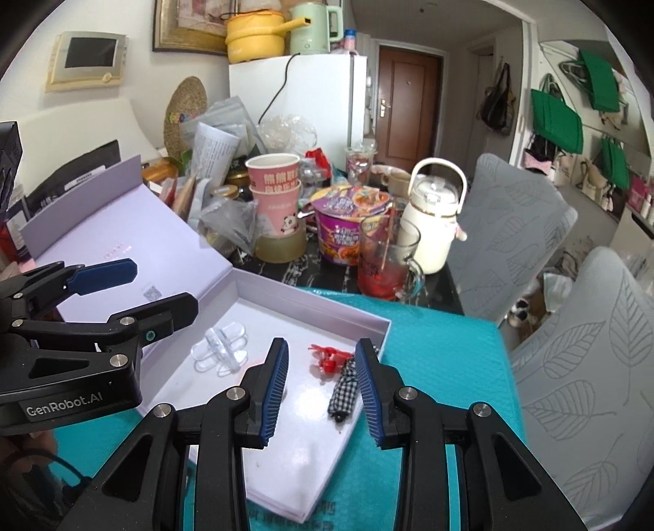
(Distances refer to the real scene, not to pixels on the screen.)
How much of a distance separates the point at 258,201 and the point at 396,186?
421 millimetres

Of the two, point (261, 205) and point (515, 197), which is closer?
point (261, 205)

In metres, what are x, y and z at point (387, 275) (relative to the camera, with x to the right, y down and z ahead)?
(0.092, -0.004, 0.342)

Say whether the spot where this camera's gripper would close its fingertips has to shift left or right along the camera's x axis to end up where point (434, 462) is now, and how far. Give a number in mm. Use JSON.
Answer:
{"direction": "right", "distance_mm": 28}

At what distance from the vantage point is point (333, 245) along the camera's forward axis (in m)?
0.42

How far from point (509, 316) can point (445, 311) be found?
130.2 cm

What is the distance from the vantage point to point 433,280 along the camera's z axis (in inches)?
16.62

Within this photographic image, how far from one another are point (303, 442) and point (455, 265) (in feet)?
2.15

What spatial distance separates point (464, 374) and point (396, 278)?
6.41 inches

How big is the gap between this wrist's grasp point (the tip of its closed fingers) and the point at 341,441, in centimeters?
15.4

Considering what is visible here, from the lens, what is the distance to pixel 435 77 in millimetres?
2422

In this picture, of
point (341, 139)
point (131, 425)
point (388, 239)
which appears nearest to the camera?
point (131, 425)

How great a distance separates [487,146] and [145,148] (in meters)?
2.40

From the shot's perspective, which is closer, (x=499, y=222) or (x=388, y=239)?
(x=388, y=239)

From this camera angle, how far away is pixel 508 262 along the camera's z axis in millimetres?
481

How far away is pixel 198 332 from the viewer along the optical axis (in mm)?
296

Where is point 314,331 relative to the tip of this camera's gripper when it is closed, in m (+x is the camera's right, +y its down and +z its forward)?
(-0.010, 0.031, 0.192)

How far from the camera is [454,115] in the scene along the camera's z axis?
2360 millimetres

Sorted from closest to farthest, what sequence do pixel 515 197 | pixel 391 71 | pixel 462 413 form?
pixel 462 413 → pixel 515 197 → pixel 391 71

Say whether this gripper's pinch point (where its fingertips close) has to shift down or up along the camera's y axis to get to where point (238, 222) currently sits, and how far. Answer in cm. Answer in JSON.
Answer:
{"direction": "up", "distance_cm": 11.8}

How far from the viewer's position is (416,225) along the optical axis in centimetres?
37.4

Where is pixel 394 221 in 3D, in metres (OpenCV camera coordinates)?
(0.111, -0.086, 0.366)

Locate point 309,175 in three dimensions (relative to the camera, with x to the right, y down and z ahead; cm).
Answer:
(-3.1, -25.8, 59.4)

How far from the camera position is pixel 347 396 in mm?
232

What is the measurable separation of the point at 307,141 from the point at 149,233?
1.577 feet

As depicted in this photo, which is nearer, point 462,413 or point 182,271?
point 462,413

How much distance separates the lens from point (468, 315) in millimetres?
565
